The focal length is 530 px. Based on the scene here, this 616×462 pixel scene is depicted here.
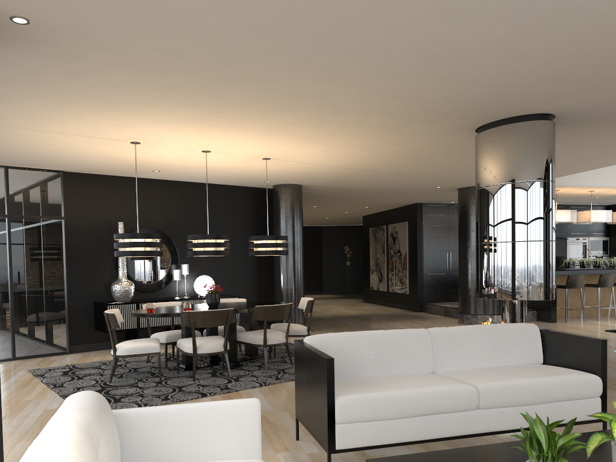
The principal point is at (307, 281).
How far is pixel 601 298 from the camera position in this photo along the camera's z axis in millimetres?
11663

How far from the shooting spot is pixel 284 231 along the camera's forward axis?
380 inches

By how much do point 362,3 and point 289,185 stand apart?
672cm

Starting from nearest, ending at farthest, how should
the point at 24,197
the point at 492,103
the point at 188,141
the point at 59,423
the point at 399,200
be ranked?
the point at 59,423
the point at 492,103
the point at 188,141
the point at 24,197
the point at 399,200

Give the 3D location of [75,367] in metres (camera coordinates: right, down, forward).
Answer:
(-2.98, 1.10, 6.81)

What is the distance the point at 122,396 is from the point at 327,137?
11.7 ft

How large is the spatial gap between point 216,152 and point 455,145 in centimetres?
301

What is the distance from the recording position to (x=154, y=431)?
212 cm

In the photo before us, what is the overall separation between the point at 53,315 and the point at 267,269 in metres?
3.84

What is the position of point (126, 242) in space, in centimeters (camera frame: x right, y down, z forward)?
(-202, -44, 592)

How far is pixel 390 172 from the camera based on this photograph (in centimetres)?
856

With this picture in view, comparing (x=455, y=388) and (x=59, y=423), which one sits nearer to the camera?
(x=59, y=423)

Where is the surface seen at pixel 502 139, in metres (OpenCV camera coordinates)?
(1.98, -1.45, 5.41)

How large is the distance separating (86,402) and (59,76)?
121 inches

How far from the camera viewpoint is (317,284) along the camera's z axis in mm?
21169

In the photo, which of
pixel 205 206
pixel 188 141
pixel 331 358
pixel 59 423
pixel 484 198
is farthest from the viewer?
pixel 205 206

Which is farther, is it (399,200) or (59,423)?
(399,200)

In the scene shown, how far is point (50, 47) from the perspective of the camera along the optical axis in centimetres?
344

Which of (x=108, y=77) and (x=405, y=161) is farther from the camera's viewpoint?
(x=405, y=161)

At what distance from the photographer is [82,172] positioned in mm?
8038

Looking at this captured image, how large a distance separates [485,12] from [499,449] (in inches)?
95.5

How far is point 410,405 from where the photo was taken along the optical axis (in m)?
3.26

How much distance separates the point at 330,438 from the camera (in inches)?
124
